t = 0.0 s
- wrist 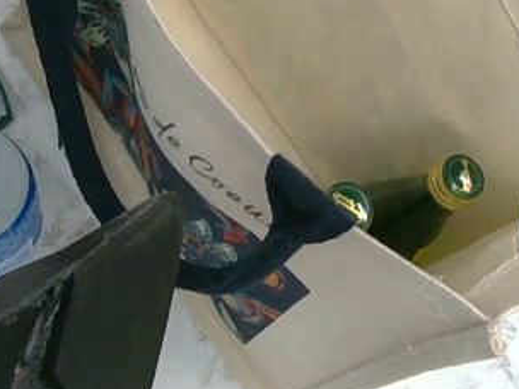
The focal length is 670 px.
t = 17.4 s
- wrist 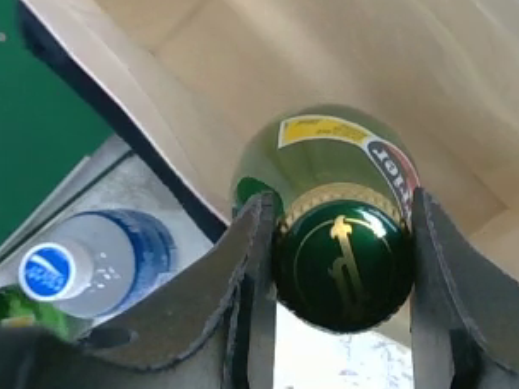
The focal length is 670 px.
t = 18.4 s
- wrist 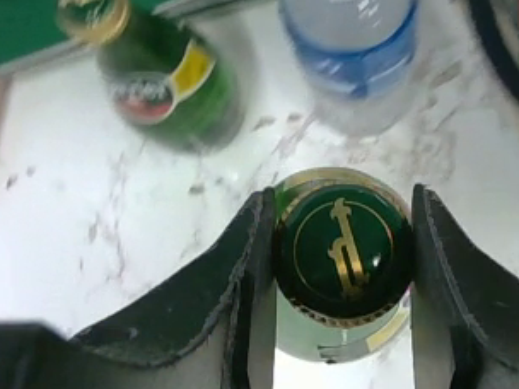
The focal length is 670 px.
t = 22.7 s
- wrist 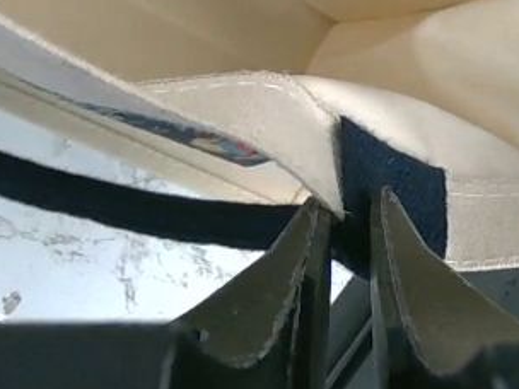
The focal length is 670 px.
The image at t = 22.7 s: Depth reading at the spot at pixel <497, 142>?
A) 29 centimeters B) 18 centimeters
B)
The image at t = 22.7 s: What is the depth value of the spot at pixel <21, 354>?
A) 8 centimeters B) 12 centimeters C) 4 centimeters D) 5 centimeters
C)
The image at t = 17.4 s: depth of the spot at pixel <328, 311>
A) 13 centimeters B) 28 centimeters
A)
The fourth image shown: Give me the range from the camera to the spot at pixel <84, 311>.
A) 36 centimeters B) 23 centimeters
A)
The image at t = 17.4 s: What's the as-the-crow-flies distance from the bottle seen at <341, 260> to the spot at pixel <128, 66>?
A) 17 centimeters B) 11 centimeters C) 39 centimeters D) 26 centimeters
D)
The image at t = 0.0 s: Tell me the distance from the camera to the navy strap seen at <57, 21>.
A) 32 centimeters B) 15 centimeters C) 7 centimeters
A)
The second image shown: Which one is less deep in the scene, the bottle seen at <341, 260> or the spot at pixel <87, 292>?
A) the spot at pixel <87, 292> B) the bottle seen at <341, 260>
B)
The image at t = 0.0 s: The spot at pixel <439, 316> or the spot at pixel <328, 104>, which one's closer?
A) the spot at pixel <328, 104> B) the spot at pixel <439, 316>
B)
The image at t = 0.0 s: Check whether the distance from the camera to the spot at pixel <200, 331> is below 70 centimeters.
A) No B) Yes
B)
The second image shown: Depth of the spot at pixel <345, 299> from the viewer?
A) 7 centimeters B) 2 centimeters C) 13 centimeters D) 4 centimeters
C)
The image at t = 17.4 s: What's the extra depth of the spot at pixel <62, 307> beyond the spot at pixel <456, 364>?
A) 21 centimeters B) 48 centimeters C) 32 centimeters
C)
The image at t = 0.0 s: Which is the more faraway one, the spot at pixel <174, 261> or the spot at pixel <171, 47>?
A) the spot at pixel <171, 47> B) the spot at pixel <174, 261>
A)
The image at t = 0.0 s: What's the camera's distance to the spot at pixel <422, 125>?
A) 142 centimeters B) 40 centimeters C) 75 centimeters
B)
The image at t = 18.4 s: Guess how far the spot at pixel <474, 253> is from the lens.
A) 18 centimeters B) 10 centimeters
B)
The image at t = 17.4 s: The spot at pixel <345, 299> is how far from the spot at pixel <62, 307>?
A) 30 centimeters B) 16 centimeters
A)
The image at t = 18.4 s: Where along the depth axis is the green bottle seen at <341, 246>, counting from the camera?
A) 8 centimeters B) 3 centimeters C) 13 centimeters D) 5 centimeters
C)
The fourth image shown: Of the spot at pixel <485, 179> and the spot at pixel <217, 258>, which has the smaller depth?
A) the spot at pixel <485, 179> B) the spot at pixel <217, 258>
A)
